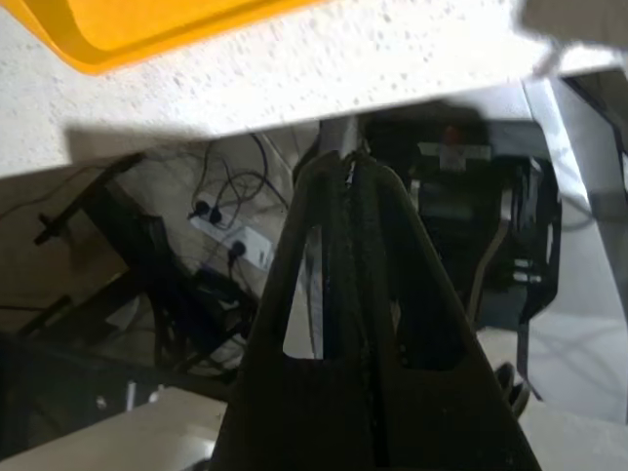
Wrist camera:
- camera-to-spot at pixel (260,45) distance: 34cm
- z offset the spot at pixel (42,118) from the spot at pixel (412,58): 14cm
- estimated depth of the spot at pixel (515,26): 28cm
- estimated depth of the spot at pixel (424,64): 31cm
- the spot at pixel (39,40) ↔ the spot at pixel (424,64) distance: 25cm
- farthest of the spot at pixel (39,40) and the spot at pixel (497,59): The spot at pixel (39,40)
